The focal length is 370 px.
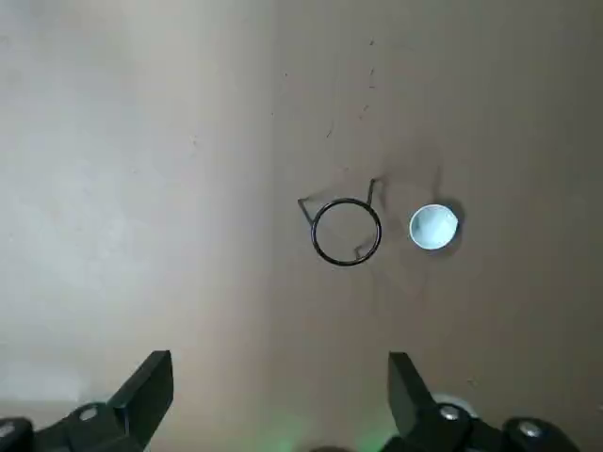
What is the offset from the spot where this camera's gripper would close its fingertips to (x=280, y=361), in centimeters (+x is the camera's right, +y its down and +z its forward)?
(-2.9, 16.9, 45.5)

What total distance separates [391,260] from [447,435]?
48.3 centimetres

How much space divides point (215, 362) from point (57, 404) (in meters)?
0.312

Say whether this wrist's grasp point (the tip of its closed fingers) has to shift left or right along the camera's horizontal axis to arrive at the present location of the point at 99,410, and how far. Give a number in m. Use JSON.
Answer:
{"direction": "left", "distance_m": 0.046}

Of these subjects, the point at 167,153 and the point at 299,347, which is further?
the point at 299,347

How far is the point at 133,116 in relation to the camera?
0.525 meters

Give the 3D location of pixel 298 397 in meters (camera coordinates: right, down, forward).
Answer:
(-0.008, 0.294, 0.626)

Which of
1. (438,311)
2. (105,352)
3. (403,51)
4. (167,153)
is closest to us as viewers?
(403,51)

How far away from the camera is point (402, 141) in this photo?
515mm

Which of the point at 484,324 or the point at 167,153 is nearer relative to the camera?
the point at 167,153

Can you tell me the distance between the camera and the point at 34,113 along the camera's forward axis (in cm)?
53.1

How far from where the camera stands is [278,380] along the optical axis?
0.620m

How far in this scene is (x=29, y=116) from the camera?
0.533 m

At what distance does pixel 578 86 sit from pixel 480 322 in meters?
0.363

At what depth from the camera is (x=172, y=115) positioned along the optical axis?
1.713ft

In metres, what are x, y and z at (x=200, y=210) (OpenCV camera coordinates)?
(-0.156, -0.026, 0.554)

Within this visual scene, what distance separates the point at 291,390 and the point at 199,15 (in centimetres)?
59.4

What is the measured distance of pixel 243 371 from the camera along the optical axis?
24.37 inches

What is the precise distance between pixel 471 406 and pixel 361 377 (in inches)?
7.64

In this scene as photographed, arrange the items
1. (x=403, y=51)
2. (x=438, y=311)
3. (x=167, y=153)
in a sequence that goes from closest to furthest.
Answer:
(x=403, y=51) < (x=167, y=153) < (x=438, y=311)

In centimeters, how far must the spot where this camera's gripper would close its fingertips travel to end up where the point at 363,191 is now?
40.6

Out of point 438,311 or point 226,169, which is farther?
point 438,311

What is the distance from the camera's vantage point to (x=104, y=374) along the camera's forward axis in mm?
635

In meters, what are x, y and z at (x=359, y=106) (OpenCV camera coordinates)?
(0.079, -0.168, 0.506)

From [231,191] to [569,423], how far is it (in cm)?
67.7

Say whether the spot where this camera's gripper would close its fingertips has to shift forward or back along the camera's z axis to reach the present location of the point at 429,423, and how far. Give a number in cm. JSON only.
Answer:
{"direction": "back", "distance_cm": 6.4}

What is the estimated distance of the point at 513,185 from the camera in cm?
52.1
